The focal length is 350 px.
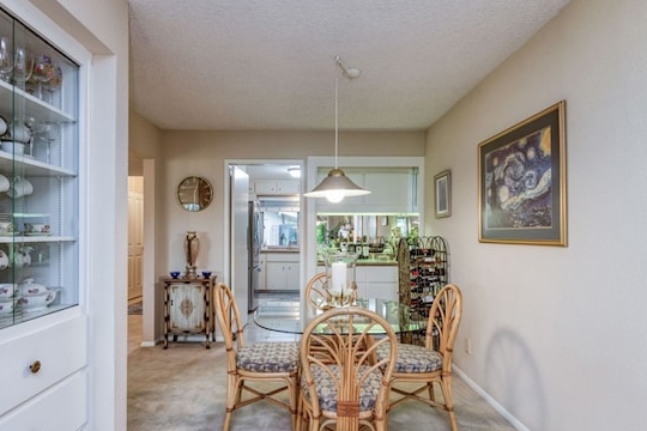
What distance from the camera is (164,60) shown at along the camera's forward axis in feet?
8.16

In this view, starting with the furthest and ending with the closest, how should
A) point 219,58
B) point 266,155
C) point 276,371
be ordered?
point 266,155 > point 219,58 > point 276,371

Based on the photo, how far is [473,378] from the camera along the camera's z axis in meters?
2.98

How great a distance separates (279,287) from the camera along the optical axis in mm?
7337

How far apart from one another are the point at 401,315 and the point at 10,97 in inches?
101

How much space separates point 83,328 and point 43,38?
1.28 meters

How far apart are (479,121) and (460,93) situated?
39cm

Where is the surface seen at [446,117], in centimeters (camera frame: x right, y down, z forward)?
(125, -100, 375)

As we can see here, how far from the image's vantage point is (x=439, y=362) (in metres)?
2.19

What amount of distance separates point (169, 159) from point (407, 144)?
293 centimetres

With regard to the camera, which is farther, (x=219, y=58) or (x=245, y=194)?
(x=245, y=194)

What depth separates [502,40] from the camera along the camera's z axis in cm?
236

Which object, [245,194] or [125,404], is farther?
[245,194]

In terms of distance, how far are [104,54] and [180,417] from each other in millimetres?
2281

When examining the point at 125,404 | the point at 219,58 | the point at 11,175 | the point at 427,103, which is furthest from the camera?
the point at 427,103

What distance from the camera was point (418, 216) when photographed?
445 centimetres

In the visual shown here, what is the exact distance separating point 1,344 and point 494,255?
2903mm

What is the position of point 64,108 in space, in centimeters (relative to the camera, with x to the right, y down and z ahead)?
(-124, -51, 163)

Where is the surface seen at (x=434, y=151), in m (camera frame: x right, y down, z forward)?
(1.24, -0.72, 4.11)

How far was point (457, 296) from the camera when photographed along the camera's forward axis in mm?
2166

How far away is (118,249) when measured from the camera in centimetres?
169

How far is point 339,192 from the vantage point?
2.60 metres
